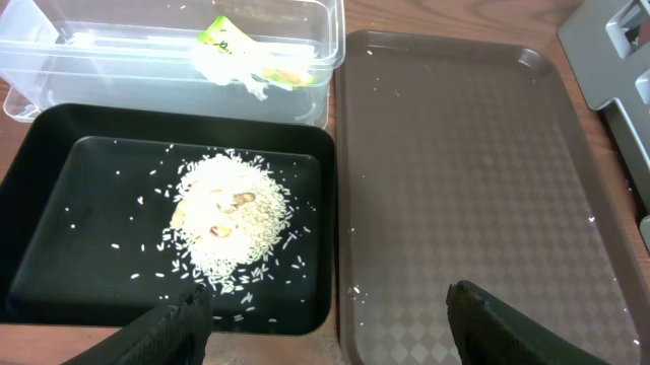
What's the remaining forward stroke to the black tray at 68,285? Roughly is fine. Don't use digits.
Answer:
one hundred thirty-five millimetres
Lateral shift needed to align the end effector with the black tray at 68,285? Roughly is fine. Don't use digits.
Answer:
left: two hundred fifteen millimetres
